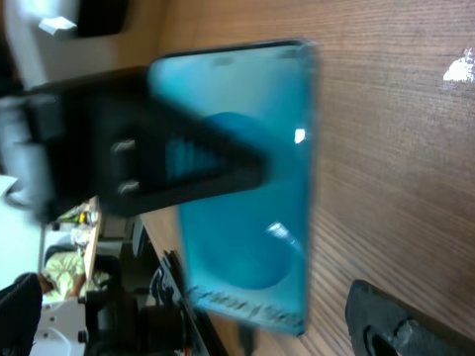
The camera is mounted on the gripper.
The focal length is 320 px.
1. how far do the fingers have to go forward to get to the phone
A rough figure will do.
53mm.
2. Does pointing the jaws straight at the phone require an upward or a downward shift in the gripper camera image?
Up.
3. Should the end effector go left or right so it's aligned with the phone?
Right.
